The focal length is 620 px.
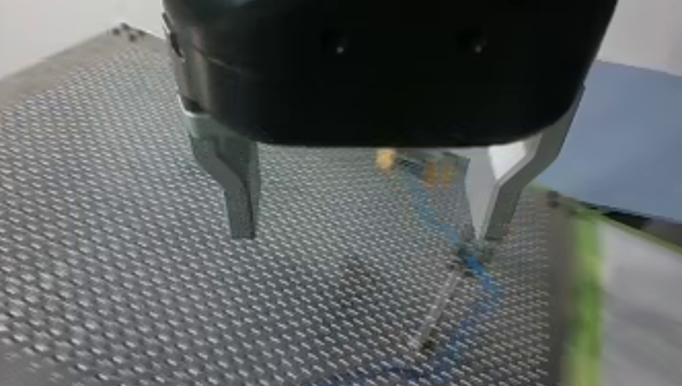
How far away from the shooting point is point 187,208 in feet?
2.349

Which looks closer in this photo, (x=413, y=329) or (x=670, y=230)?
(x=413, y=329)

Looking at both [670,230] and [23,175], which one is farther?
[670,230]

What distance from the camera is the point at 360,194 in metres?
0.849

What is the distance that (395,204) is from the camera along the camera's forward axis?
856 mm

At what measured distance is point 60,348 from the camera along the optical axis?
517mm

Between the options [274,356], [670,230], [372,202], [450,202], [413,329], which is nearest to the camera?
[274,356]

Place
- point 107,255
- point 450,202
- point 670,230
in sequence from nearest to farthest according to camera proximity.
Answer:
point 107,255 → point 450,202 → point 670,230

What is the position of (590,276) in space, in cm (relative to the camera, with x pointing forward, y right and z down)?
(85.1, 33.4, 11.2)

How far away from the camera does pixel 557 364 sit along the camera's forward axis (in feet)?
2.256

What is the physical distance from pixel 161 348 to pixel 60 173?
0.891 ft

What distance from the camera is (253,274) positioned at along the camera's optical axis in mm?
659

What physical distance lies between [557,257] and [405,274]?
25.5 cm

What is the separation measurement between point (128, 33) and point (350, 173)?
18.71 inches

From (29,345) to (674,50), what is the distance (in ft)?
4.369

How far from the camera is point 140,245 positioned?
2.115 ft

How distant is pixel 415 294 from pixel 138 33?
68.2 cm

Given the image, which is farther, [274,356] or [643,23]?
[643,23]

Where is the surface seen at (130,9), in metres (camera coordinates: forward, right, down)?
(1.582, -0.537, -0.469)

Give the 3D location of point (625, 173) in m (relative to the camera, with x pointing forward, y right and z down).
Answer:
(1.080, 0.483, -0.033)

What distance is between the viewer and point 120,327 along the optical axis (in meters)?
0.552

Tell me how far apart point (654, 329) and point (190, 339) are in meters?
0.584

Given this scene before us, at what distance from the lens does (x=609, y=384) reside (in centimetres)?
68.8
